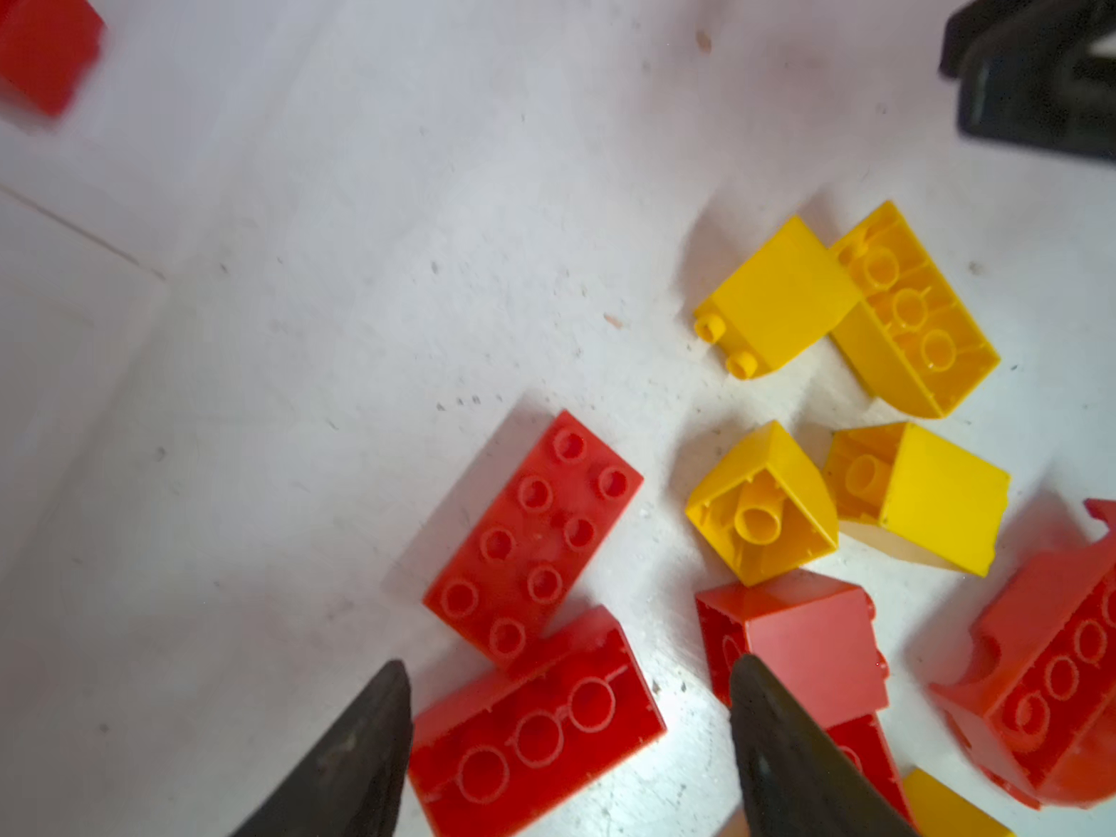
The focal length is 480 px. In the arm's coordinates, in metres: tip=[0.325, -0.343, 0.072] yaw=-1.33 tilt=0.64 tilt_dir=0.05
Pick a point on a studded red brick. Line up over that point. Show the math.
Studded red brick: at (533, 536)
Where the gripper would land: (541, 642)
Error right in the picture ≈ -0.002 m
Error up in the picture ≈ 0.026 m
Picture right, in the arm's axes = (cos(yaw), sin(yaw)) = (cos(-1.33), sin(-1.33)) = (0.238, -0.971)
Picture up, in the arm's axes = (-sin(yaw), cos(yaw)) = (0.971, 0.238)
Move = error right × picture right + error up × picture up = -0.002 × (0.238, -0.971) + 0.026 × (0.971, 0.238) = (0.025, 0.008) m
New position = tip + move = (0.325, -0.343) + (0.025, 0.008) = (0.350, -0.335) m
Length of the move = √(0.025² + 0.008²) = 0.026 m
Lined up before moving (within 0.02 m)? 0.026 ≥ 0.02, so no
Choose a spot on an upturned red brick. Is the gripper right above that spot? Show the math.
Upturned red brick: at (537, 729)
Where the gripper would land: (541, 642)
Error right in the picture ≈ -0.001 m
Error up in the picture ≈ -0.021 m
Picture right, in the arm's axes = (cos(yaw), sin(yaw)) = (cos(-1.33), sin(-1.33)) = (0.238, -0.971)
Picture up, in the arm's axes = (-sin(yaw), cos(yaw)) = (0.971, 0.238)
Move = error right × picture right + error up × picture up = -0.001 × (0.238, -0.971) + (-0.021) × (0.971, 0.238) = (-0.021, -0.004) m
New position = tip + move = (0.325, -0.343) + (-0.021, -0.004) = (0.304, -0.347) m
Length of the move = √((-0.021)² + (-0.004)²) = 0.021 m
Lined up (within 0.02 m)? 0.021 ≥ 0.02, so no
